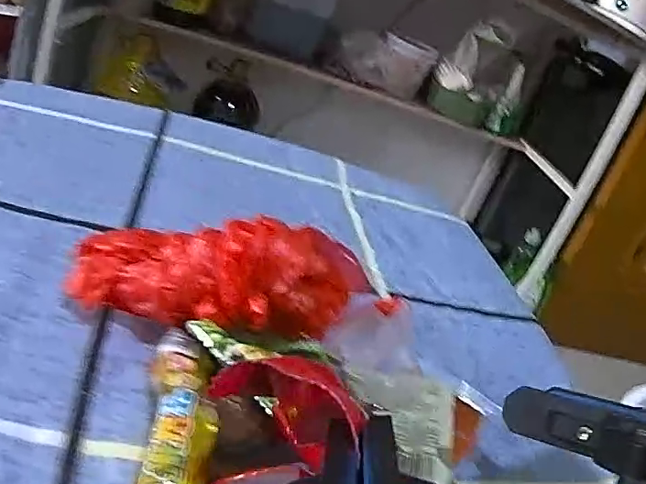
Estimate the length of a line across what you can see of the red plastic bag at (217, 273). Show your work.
Actual span ≈ 4.1 cm
Opposite edges: (213, 321), (222, 227)
Span in the image = √((222 − 213)² + (321 − 227)²) = 94 px
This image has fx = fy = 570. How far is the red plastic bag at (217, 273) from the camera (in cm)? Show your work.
Depth = focal length × actual span ÷ span in the image = 570 × 4.1 ÷ 94 = 24.9 cm
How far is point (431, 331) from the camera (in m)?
0.355
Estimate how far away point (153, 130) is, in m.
0.438
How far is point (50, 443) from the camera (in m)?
0.183
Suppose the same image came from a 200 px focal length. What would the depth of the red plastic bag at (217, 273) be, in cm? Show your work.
Depth = focal length × actual span ÷ span in the image = 200 × 4.1 ÷ 94 = 8.7 cm
